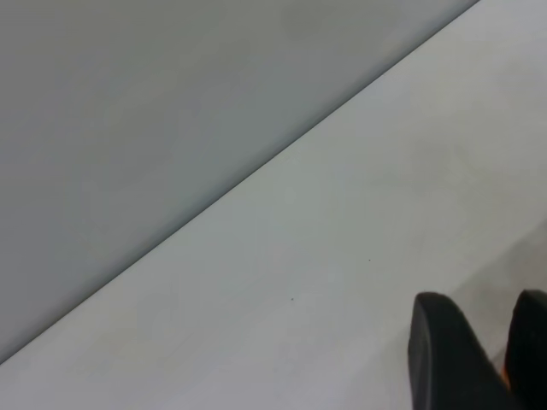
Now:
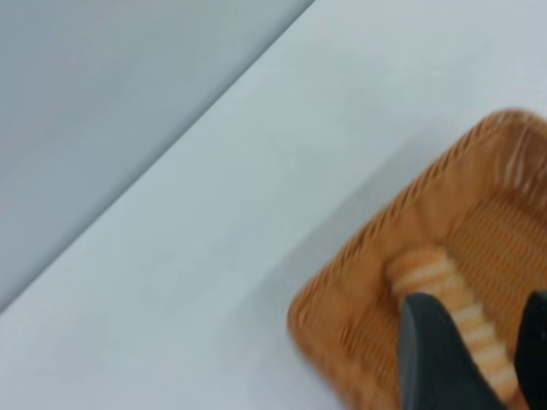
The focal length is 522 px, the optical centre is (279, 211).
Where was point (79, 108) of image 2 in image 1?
[215, 77]
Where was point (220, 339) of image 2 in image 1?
[356, 397]
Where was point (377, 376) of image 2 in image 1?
out of view
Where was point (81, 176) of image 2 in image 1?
[192, 163]
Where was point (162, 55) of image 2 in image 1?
[316, 32]
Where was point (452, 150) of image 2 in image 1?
out of view
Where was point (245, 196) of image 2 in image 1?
[391, 216]
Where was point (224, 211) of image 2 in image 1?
[362, 231]
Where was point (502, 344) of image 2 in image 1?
out of view
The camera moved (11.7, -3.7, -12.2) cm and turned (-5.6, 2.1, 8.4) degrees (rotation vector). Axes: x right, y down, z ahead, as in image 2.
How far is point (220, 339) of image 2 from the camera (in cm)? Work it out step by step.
In image 1: (356, 397)
Lens distortion: small
With the camera's turn undone = (356, 397) rotated by (5.6, -2.1, -8.4) degrees = (356, 329)
Shift in x = 356 - 220 = 136 px
Pixels from centre = 356 - 279 = 77 px
Depth = (focal length * move right - pixels from centre * move ahead) / shift = (522 * 11.7 - 77 * (-12.2)) / 136 = (6107.4 - (-939.4)) / 136 = 7046.8 / 136 = 51.8 cm
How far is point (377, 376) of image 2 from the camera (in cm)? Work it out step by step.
In image 1: out of view, so can't triangulate
Depth ~ 46.6 cm
